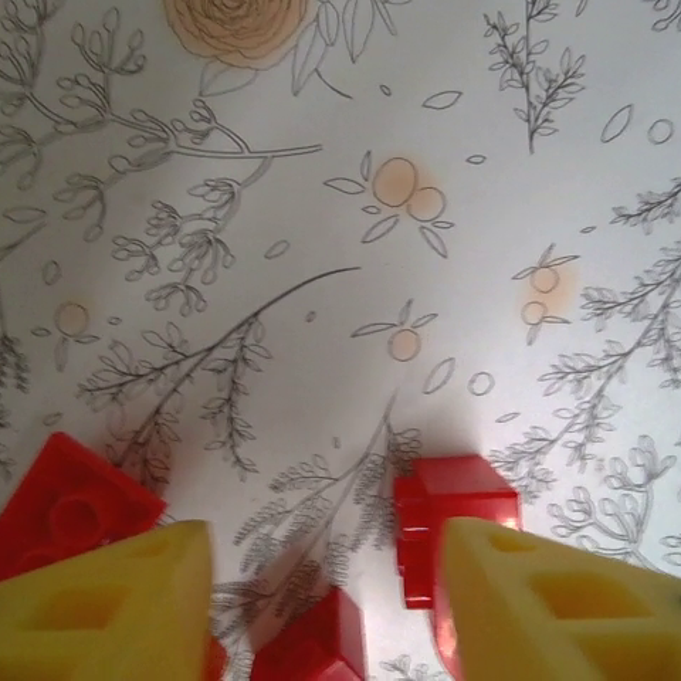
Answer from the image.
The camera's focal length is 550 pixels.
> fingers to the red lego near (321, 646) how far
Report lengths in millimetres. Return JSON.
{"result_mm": 55}
